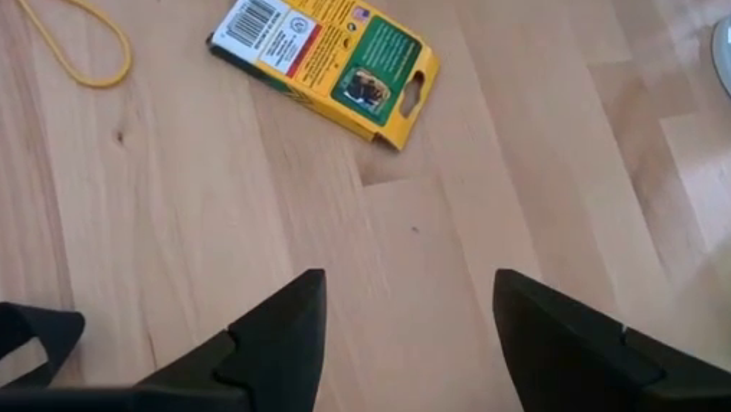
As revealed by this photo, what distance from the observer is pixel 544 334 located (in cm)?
8.2

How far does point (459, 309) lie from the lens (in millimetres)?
250

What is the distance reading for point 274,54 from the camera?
24.4 cm

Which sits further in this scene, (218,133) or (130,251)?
(218,133)

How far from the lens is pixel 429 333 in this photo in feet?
0.793

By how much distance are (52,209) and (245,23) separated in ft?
0.416

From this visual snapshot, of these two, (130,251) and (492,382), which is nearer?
(130,251)

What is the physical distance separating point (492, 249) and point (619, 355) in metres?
0.202

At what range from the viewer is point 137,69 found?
9.08 inches

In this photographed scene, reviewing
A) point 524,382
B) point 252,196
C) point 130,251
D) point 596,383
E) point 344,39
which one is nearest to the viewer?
point 596,383

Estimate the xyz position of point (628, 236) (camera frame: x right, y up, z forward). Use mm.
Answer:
(170, -20, 299)

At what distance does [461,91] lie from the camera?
0.287m

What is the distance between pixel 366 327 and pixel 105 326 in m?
0.116

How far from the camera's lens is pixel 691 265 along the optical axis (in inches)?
12.17

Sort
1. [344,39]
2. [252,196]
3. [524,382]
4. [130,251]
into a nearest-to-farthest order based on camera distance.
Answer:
[524,382] < [130,251] < [252,196] < [344,39]

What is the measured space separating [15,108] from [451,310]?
22.8 cm

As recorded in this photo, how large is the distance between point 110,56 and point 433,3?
0.190 meters

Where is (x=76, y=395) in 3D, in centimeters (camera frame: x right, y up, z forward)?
(-2.2, -1.4, 3.5)

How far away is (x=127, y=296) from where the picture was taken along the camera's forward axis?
204mm

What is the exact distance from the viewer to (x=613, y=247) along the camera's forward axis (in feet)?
0.960

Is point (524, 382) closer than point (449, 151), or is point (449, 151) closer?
point (524, 382)

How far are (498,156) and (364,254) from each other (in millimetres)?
107

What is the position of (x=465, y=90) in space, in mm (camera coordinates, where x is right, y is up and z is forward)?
(62, 71, 288)
